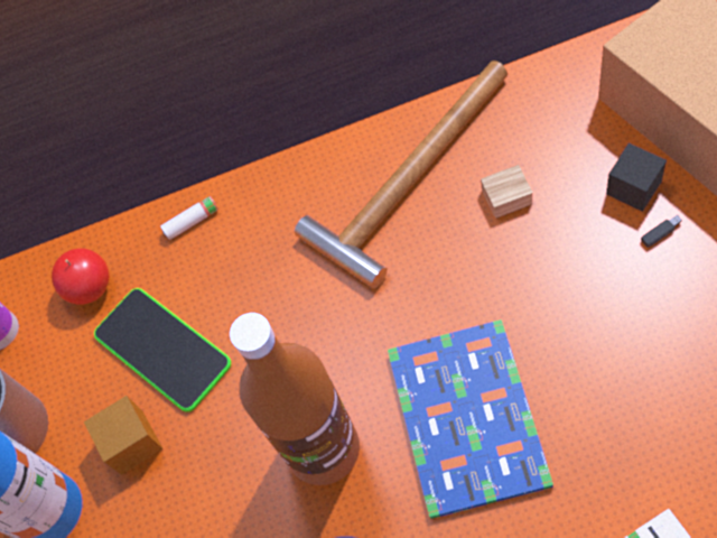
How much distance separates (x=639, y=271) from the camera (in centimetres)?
107.0

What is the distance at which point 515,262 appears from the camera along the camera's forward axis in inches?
43.14

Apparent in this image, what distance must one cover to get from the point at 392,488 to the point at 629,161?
41.5 centimetres

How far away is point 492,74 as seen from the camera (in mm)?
1176

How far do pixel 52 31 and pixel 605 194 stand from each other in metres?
0.684

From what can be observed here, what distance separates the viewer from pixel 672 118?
3.499 feet

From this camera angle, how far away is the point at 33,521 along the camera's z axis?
0.971m

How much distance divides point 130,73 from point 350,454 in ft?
2.093

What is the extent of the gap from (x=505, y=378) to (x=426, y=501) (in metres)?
0.146

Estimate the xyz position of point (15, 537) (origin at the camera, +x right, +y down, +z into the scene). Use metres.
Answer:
(-0.330, 0.258, 0.997)

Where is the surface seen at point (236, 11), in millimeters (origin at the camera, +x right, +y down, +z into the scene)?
(-156, -331, 1333)

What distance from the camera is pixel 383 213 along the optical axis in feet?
3.693

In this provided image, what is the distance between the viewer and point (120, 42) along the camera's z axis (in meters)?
1.308

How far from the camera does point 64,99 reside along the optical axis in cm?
136.0

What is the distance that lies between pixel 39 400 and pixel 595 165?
65.0 cm

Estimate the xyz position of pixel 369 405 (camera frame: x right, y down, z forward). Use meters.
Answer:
(0.011, 0.138, 1.050)

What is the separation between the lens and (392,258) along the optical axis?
1120 mm
